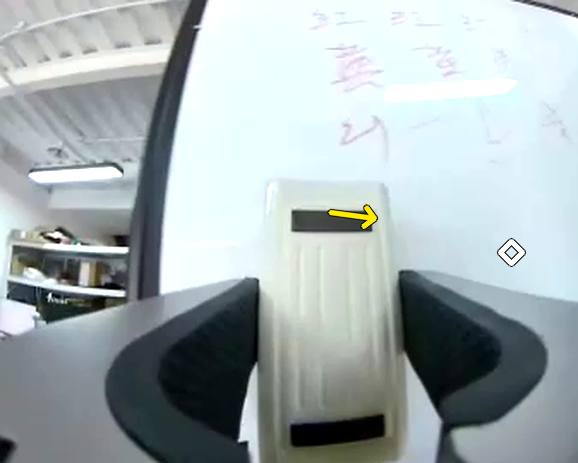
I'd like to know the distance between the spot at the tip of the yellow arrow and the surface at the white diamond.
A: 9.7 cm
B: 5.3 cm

A: 9.7 cm

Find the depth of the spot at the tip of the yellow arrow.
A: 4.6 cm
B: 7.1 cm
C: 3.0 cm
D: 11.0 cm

D: 11.0 cm

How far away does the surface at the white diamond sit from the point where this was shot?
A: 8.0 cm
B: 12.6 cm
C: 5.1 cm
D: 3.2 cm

B: 12.6 cm

